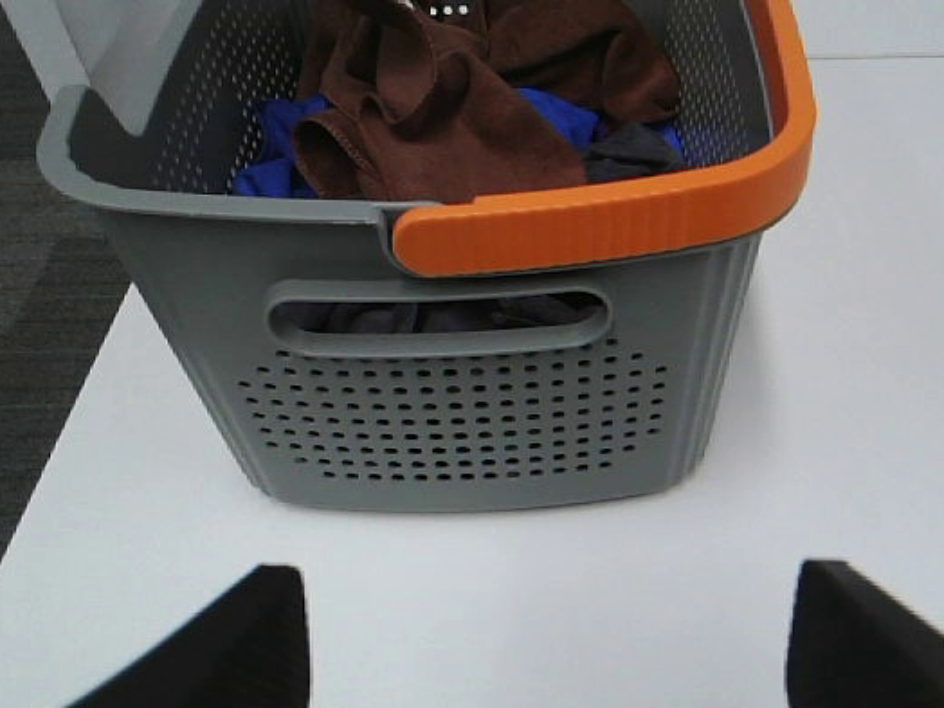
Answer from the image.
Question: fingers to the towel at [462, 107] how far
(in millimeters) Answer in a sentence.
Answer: From the end effector fingertips to the towel at [462, 107] it is 367 mm.

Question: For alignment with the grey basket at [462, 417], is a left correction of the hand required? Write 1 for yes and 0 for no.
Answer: 1

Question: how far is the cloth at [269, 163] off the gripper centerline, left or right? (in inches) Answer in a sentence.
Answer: Centering the tool tip on the cloth at [269, 163] calls for a sideways translation of 5.5 in to the left.

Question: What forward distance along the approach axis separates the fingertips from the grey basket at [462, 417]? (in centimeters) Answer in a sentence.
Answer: Along where the gripper points, the separation between its tips and the grey basket at [462, 417] is 22.9 cm.

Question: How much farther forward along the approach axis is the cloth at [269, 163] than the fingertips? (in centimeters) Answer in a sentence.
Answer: The cloth at [269, 163] lies ahead of the gripper tips, along the gripper axis, by 37.9 cm.

